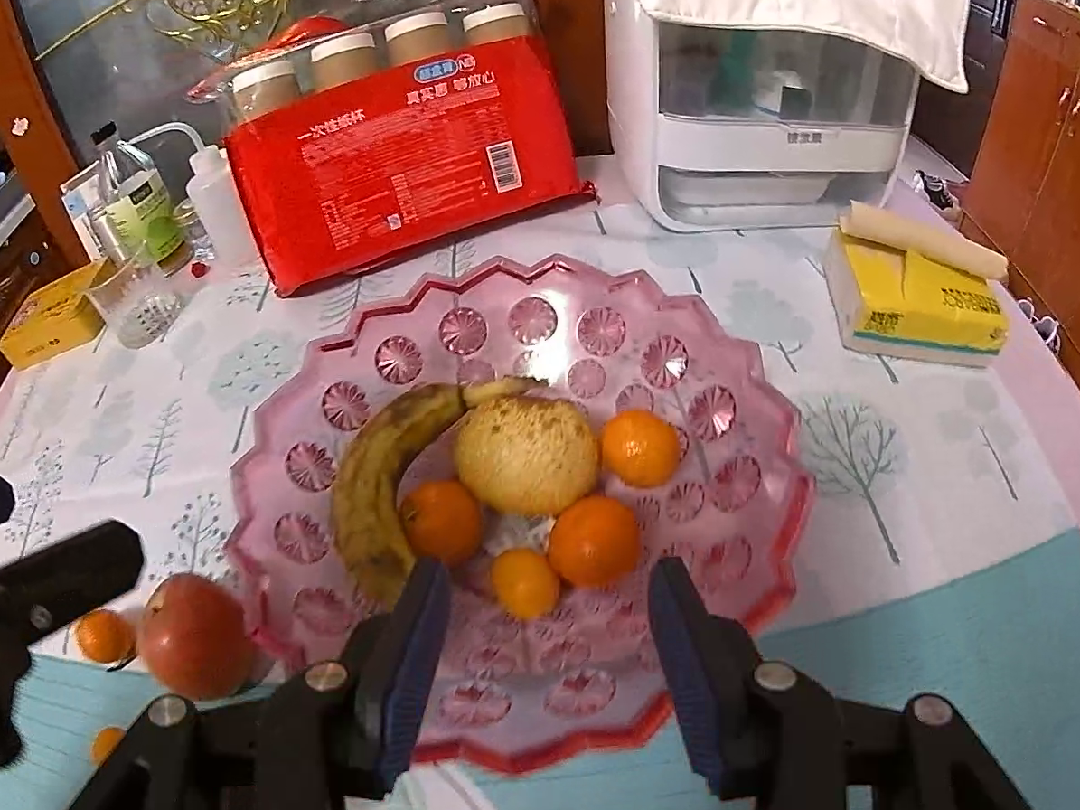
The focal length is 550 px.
* **the yellow pear_width:** 7.2 cm.
* **farther of the yellow pear and the tissue pack:** The tissue pack.
* **the red apple at (195, 647) ↔ the pink scalloped bowl at (737, 365) distance:** 31.1 cm.
* **the banana observed depth:** 25.9 cm.
